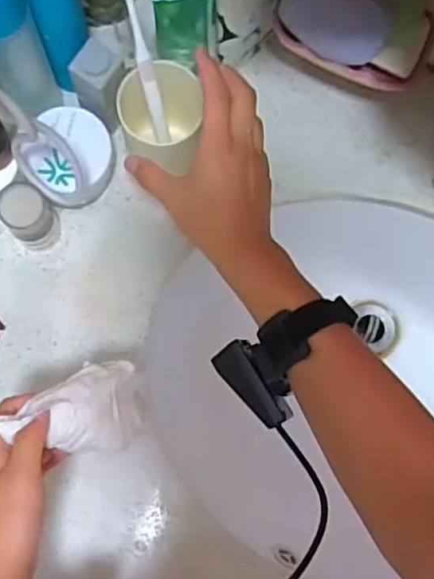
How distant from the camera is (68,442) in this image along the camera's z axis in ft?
1.314

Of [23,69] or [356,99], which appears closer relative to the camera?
[23,69]

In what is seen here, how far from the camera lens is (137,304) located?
0.542m

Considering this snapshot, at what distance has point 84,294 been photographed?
53.8cm

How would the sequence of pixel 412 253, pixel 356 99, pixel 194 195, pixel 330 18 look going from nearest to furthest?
pixel 194 195, pixel 330 18, pixel 356 99, pixel 412 253

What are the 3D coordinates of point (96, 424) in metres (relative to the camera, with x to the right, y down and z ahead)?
(-0.084, 0.094, 0.408)

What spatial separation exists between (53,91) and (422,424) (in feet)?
1.352

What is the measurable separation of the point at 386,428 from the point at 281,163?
31.0 centimetres

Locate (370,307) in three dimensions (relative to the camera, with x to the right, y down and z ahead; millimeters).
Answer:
(184, 24, 740)

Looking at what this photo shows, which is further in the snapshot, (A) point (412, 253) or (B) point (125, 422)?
(A) point (412, 253)

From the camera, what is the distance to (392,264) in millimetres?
719

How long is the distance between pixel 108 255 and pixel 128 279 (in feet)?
0.095

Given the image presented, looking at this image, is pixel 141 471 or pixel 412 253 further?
pixel 412 253

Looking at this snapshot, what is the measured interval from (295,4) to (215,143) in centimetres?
14.0

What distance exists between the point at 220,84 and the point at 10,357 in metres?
0.281

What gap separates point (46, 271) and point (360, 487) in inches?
12.95

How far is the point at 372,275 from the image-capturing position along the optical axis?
73.8 centimetres

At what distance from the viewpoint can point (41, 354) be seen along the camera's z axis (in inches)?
20.46

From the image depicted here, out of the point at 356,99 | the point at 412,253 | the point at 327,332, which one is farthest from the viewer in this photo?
the point at 412,253

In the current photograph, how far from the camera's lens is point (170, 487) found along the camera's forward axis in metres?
0.508

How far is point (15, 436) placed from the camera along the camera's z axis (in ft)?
1.209

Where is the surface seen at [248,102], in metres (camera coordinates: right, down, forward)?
(0.022, -0.135, 0.467)

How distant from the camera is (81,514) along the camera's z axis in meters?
0.489
